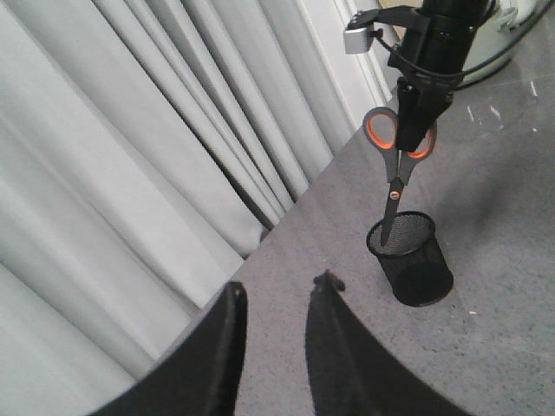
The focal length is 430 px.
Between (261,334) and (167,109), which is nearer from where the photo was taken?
(261,334)

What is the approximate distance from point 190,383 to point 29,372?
0.635 m

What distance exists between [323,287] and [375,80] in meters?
1.121

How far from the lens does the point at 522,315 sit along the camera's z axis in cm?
49.2

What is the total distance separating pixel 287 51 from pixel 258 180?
0.336 m

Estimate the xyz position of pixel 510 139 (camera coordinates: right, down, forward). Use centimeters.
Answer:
(42.0, -9.2, 78.0)

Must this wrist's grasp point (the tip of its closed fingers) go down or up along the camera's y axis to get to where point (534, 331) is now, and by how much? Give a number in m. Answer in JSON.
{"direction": "down", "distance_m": 0.120}

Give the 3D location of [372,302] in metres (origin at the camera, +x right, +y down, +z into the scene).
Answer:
(0.134, 0.160, 0.612)

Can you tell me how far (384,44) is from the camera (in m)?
0.422

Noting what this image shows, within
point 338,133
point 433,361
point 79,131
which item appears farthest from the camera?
point 338,133

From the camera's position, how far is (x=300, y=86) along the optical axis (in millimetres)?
1052

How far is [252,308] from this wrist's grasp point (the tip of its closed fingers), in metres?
0.631

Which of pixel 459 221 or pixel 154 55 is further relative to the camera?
pixel 154 55

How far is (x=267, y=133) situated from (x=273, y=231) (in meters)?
0.218

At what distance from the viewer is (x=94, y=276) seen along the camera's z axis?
0.634 m

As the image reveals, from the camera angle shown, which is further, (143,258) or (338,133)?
(338,133)

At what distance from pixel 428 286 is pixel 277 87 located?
0.575 meters

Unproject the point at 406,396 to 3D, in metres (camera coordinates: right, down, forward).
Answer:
(0.020, 0.031, 0.066)

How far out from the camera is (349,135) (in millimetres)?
1154

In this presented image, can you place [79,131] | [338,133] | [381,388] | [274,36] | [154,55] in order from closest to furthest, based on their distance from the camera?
[381,388]
[79,131]
[154,55]
[274,36]
[338,133]

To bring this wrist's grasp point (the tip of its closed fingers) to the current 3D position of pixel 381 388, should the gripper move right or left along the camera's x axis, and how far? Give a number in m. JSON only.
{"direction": "right", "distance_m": 0.018}

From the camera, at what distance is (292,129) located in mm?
1015

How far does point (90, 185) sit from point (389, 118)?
0.458 metres

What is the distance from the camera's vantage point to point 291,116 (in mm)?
1004

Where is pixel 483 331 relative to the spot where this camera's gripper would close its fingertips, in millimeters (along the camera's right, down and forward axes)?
(237, 129, 381)

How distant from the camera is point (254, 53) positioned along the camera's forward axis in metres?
0.926

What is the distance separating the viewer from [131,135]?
0.714 meters
